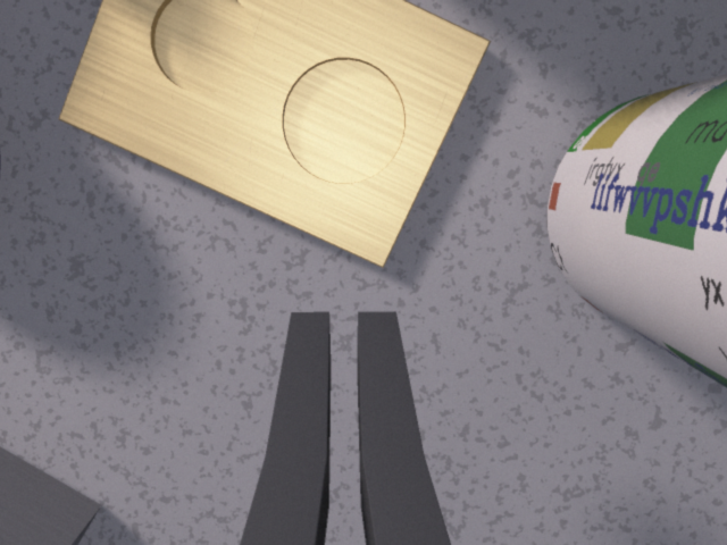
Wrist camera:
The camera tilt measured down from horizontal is 81°.
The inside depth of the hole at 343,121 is 4 millimetres.
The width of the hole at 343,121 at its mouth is 34 millimetres.
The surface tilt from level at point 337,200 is 0°.
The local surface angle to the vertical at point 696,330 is 0°.
